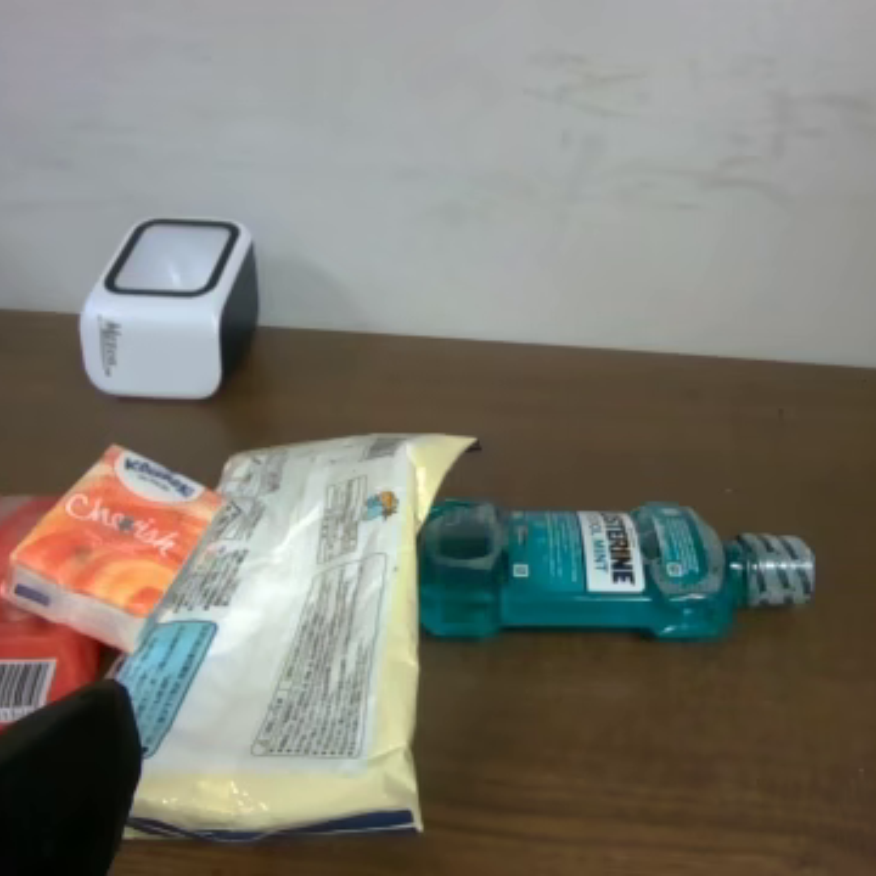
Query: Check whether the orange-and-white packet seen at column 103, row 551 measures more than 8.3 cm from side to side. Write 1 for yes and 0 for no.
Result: 0
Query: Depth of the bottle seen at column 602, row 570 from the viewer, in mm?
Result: About 334 mm.
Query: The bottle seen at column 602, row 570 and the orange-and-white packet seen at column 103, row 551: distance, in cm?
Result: About 20.1 cm.
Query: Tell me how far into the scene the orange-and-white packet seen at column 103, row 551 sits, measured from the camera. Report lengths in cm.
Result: About 30.9 cm.
